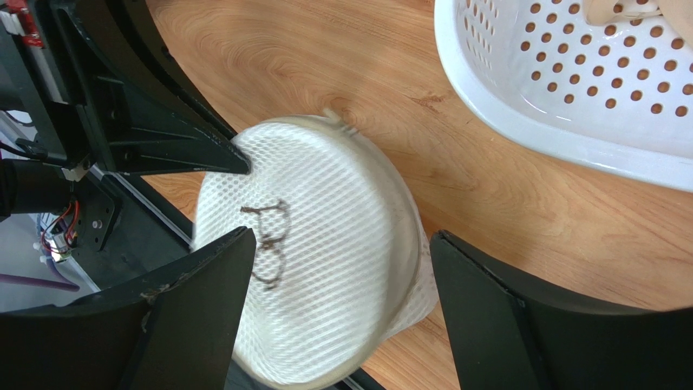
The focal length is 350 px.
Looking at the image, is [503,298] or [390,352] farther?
[390,352]

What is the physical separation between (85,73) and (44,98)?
0.025 metres

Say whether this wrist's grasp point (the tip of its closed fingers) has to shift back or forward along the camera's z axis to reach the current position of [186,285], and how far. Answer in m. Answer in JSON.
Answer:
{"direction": "back", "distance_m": 0.062}

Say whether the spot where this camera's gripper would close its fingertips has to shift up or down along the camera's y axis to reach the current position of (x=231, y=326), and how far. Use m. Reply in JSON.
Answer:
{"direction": "down", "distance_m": 0.029}

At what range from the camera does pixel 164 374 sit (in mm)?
78

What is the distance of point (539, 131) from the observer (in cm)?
14.6

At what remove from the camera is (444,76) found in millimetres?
249

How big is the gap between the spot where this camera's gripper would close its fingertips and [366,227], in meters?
0.041

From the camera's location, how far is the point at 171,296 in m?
0.081

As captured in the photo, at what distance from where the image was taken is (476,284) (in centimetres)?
9.7

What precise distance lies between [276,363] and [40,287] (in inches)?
17.94

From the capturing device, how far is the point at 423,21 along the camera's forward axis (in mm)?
256

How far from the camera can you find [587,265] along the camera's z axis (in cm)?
21.0

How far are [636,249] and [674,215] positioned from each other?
1.03 inches

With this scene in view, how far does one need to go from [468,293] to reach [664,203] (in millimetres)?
174

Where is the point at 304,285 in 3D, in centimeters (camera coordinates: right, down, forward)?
(-2.2, 5.3, 20.1)

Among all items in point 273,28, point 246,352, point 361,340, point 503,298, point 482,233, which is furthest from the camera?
point 273,28

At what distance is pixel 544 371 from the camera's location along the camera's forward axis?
65 millimetres

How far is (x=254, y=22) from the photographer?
324 mm

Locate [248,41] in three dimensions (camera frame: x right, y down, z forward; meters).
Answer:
(-0.088, -0.143, 0.327)

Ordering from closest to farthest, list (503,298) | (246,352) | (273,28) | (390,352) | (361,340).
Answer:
(503,298) < (361,340) < (246,352) < (390,352) < (273,28)

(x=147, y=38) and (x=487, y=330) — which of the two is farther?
(x=147, y=38)

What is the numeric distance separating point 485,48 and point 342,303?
0.563ft

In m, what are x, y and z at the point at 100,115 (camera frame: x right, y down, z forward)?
(-0.125, -0.041, 0.179)

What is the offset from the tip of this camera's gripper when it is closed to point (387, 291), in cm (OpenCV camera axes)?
(2.5, 3.4, 3.5)

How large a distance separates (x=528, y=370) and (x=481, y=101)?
11.8 centimetres

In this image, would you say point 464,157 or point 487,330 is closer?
point 487,330
